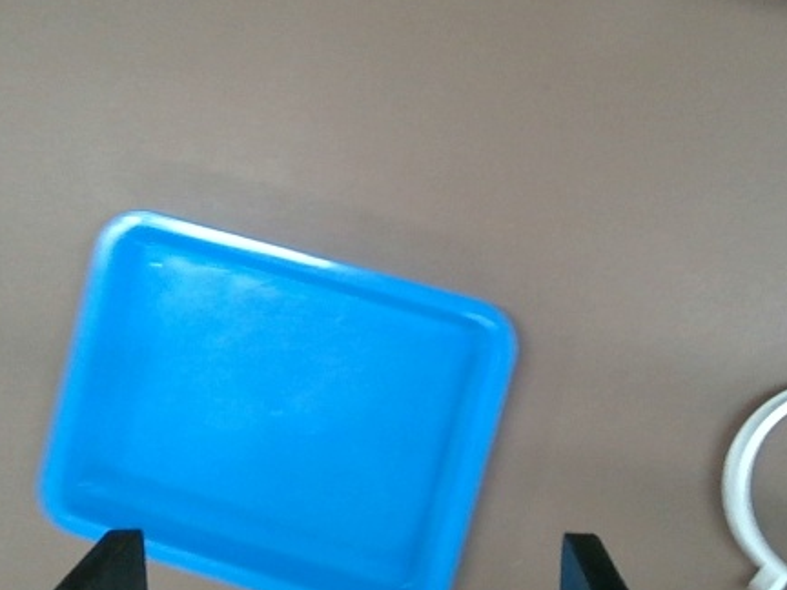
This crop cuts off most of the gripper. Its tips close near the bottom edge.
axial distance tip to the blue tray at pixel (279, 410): 0.403 m
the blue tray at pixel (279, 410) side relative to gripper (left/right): left
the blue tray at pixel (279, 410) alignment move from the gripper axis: left 0.086 m and down 0.059 m
